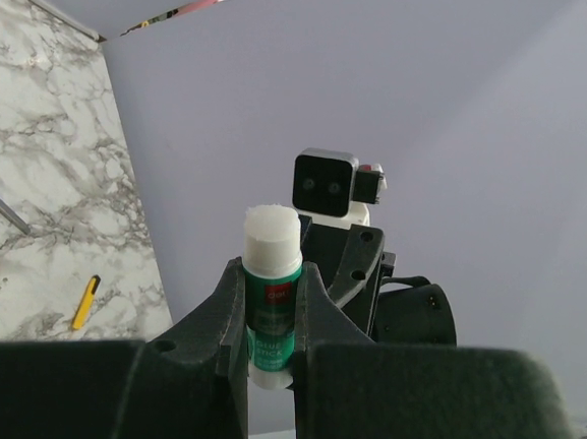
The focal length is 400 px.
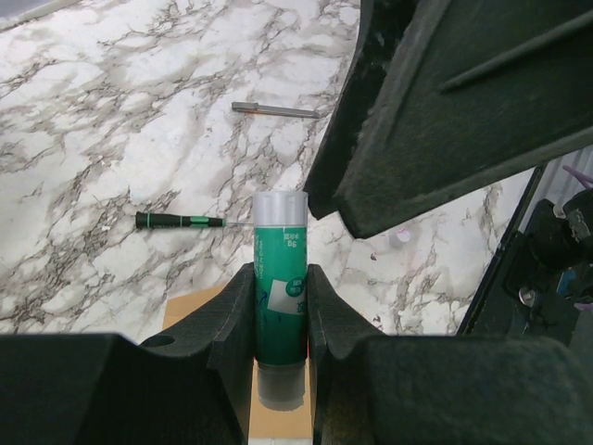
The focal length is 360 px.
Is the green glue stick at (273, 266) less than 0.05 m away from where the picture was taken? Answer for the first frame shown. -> no
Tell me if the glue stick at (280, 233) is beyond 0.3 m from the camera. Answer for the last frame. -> no
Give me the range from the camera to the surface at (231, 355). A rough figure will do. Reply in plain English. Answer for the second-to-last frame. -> Roughly 0.07 m.
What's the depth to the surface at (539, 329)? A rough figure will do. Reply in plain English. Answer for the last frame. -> Roughly 0.48 m from the viewpoint.
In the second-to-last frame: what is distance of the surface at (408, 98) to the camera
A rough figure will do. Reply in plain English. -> The depth is 0.79 m.
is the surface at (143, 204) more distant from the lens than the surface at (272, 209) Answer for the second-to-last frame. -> yes
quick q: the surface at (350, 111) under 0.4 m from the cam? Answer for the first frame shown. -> no
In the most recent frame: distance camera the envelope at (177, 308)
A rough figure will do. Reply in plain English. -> Estimated at 0.39 m.
